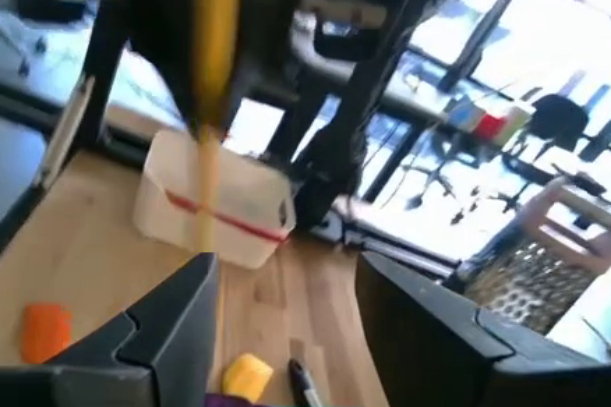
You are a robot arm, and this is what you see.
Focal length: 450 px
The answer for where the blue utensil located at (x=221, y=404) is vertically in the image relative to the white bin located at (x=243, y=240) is down.
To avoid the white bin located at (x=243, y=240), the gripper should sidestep right.
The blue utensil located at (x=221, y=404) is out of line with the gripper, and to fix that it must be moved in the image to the right.
